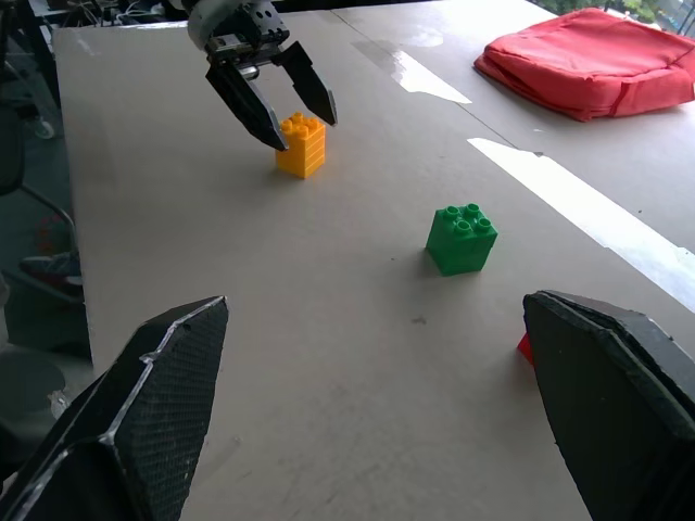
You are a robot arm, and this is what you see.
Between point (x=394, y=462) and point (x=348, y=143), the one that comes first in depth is point (x=394, y=462).
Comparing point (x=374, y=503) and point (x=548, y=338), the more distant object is point (x=374, y=503).
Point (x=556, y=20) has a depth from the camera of 64.0 centimetres.
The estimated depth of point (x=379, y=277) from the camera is 29.5 centimetres.
